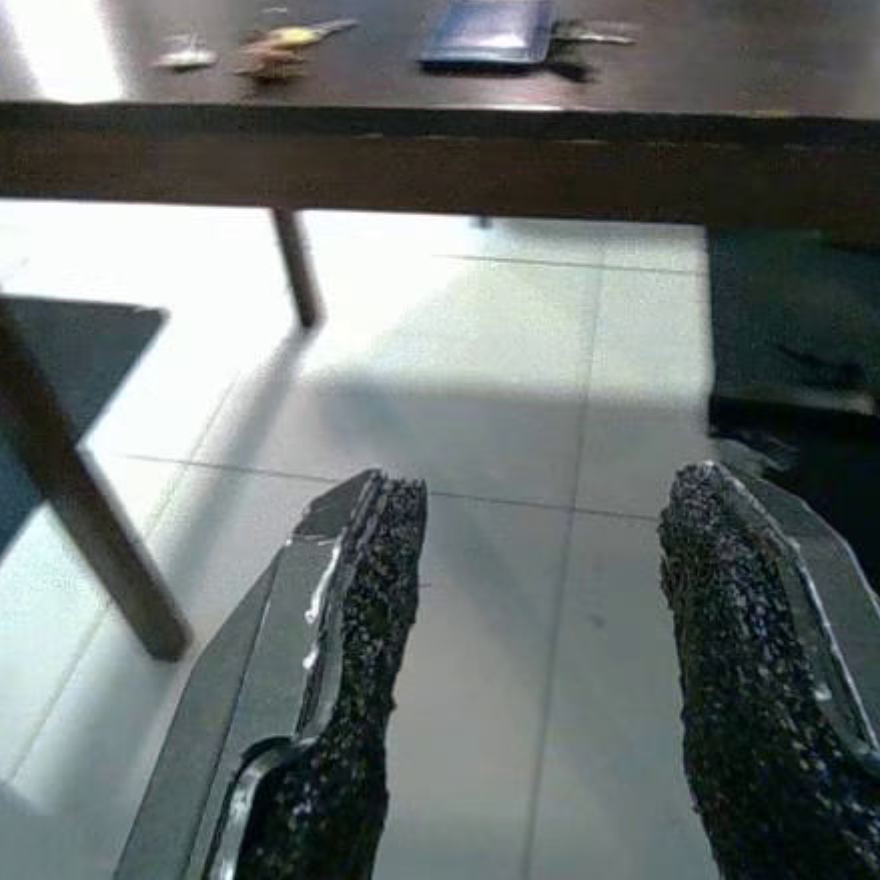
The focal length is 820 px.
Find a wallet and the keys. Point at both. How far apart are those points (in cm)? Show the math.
Wallet: pixel (488, 31), depth ≈ 49.5 cm
Keys: pixel (277, 49), depth ≈ 50.9 cm
Gap in the image plane ≈ 13.1 cm
Depth gap = 50.9 - 49.5 = 1.4 cm
Total distance = sqrt(gap in the image plane^2 + depth gap^2) = sqrt(13.1^2 + 1.4^2) = 13.2 cm
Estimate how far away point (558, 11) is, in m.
0.529
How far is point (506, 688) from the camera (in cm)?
96.0
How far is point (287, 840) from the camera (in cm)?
6.4
